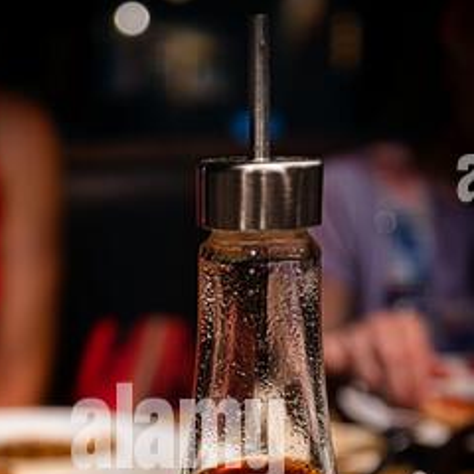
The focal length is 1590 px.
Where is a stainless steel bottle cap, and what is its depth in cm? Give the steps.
Location: (259, 194)
Edges: (198, 196), (320, 192)
Apparent size = sqrt((320 - 198)**2 + (196 - 192)**2) = 122 px
Physical size ~ 4.2 cm
Distance from the camera = focal length * physical size / apparent size = 1590 * 4.2 / 122 = 54.7 cm
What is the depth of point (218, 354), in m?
0.585
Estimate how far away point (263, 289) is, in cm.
57.2
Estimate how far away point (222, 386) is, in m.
0.587
